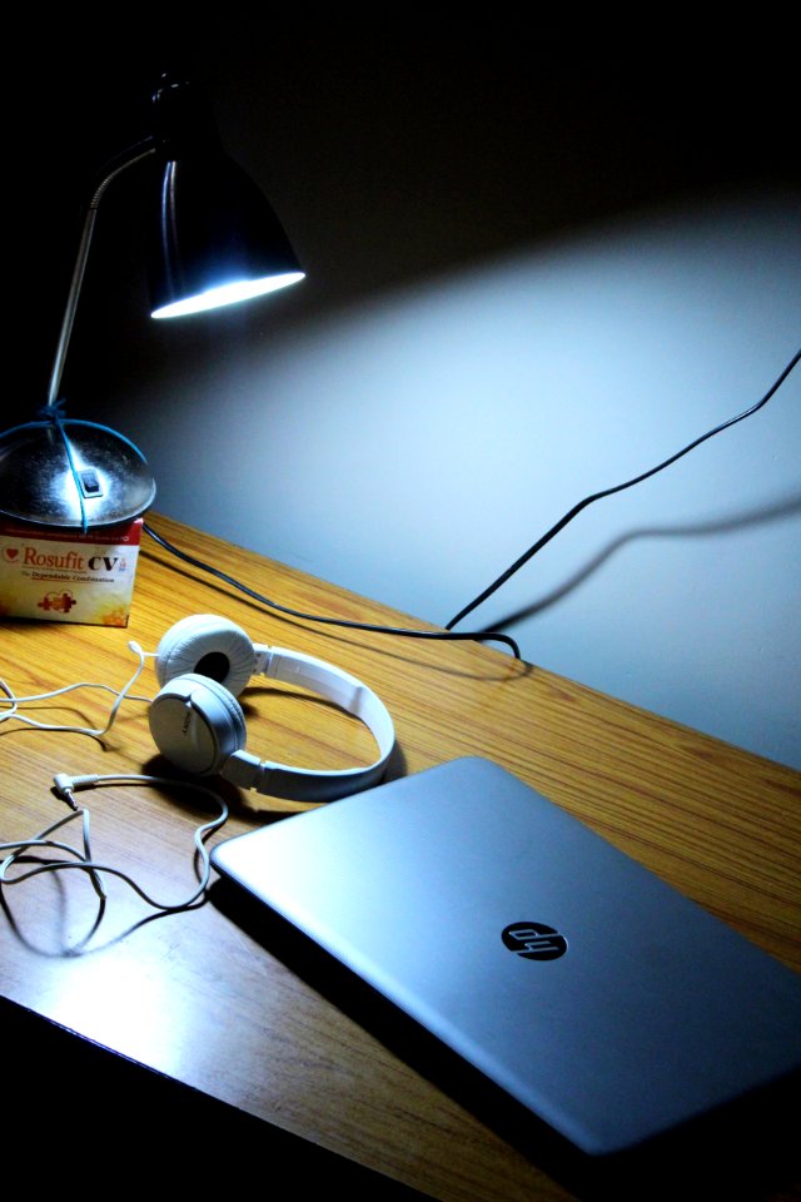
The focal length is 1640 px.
(1) Give me the range from the camera to the black lamp shade seen at (207,217). Reply in plain English.
Solution: In camera coordinates, the black lamp shade seen at (207,217) has a depth of 1.18m.
(2) If you measured straight from the lamp arm seen at (83,256) to the black lamp shade seen at (207,217) with a ruler, what would you get? Reply in plain English.
Solution: Measured in 3D, the distance from the lamp arm seen at (83,256) to the black lamp shade seen at (207,217) is 0.15m.
(3) Which is closest to the camera between the headphone ear cup seen at (197,724) and the lamp arm seen at (83,256)? Reply in plain English.
Solution: Comparing the headphone ear cup seen at (197,724) with the lamp arm seen at (83,256), the nearer to the camera is the headphone ear cup.
(4) Depth ordering question: the spot at pixel (471,334) in front of the white headphones seen at (219,716) relative to the camera? Reply YES or NO.
Solution: NO.
(5) The spot at pixel (496,525) is how far from the camera? Reply in plain English.
Solution: The camera sees the spot at pixel (496,525) at a depth of 1.46m.
(6) Depth estimate for the spot at pixel (414,112), please. Reply in plain English.
Solution: The camera is separated from the spot at pixel (414,112) by 1.41m.
(7) Depth estimate for the spot at pixel (545,537), please. Reply in plain English.
Solution: From the viewpoint of this photo, the spot at pixel (545,537) is 1.43m away.
